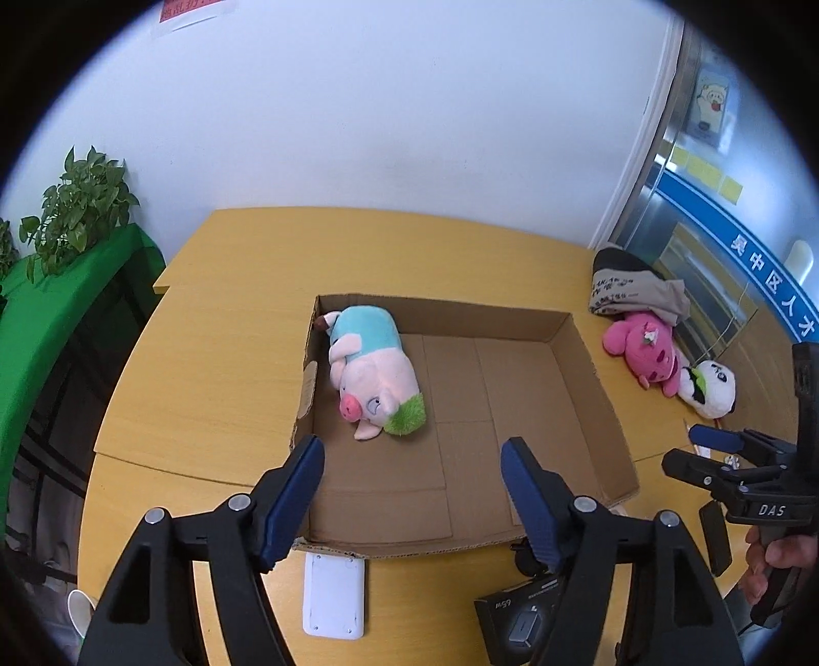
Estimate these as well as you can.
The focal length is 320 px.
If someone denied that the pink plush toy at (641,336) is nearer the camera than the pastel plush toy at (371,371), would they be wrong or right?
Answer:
Right
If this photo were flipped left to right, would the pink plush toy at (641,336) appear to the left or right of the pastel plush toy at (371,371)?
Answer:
Left
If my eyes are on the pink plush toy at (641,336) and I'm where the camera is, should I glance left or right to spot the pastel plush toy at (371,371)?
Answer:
Left
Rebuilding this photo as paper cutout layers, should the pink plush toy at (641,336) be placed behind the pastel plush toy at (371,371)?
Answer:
Yes
